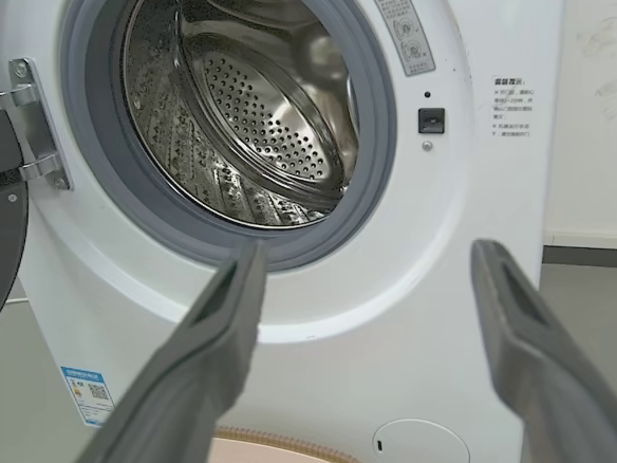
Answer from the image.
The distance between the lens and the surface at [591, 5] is 835 mm.
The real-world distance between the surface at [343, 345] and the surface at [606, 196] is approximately 703 mm.
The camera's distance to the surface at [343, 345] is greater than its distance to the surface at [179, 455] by 494 mm.
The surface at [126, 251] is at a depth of 625 mm.
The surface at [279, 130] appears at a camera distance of 908 mm.
